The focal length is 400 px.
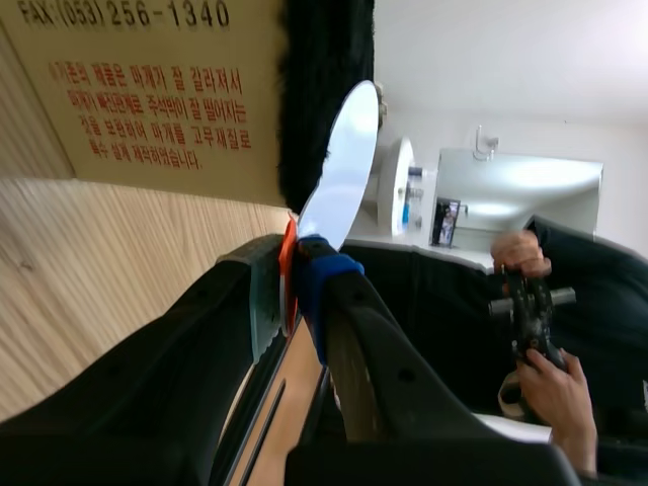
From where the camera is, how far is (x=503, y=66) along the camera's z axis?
1.725 meters

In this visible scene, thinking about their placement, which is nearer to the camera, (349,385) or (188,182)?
(349,385)

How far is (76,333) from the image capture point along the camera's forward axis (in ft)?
0.570

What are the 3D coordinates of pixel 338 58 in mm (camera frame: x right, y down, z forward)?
(2, -54, 116)

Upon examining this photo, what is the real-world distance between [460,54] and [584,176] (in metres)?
1.180

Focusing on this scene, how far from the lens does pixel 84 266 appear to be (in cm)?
17.3

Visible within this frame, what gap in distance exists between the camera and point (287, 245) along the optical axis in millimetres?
103

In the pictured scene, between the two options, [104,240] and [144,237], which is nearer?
[104,240]

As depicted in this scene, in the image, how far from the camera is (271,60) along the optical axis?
105mm

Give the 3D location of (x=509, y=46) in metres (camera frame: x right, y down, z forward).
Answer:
(0.724, -0.786, 1.580)

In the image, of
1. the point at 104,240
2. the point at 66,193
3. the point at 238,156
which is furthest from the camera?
the point at 104,240

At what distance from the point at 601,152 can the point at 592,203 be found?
0.928 feet

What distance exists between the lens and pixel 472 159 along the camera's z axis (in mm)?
2390

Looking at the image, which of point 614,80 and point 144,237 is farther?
point 614,80

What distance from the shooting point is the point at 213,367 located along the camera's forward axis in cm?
7.5

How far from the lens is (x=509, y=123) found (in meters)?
2.248

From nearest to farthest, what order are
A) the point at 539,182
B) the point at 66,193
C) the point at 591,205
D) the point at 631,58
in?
the point at 66,193 → the point at 631,58 → the point at 591,205 → the point at 539,182

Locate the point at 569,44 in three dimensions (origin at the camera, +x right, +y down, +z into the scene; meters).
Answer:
(0.919, -0.756, 1.501)

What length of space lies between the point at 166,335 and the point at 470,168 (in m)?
2.684

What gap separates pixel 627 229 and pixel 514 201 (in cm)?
90.5

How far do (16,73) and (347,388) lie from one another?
0.151m

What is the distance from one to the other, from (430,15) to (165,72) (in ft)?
5.382

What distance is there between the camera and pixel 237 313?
0.083 m
